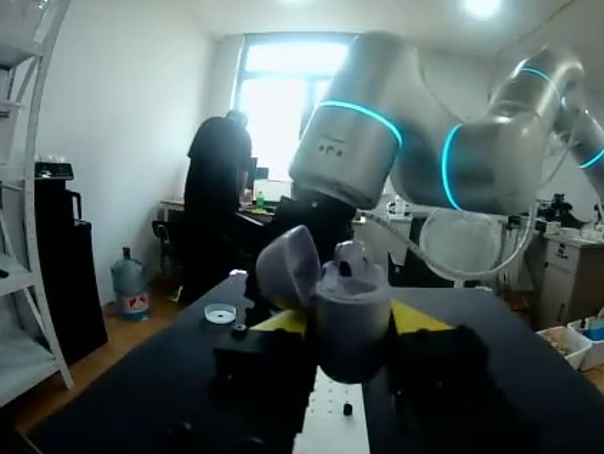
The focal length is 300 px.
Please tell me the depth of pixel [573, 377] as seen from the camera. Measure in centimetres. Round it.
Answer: Roughly 26 cm from the viewpoint.
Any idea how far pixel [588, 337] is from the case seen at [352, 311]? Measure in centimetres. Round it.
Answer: Roughly 177 cm.
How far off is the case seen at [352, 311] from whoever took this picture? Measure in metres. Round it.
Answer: Somewhere near 0.10 m.
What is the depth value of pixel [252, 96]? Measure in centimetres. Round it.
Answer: 285 cm from the camera.
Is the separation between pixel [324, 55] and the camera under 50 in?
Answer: No
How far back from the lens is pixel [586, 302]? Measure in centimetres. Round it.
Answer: Pixel [586, 302] sits about 115 cm away.
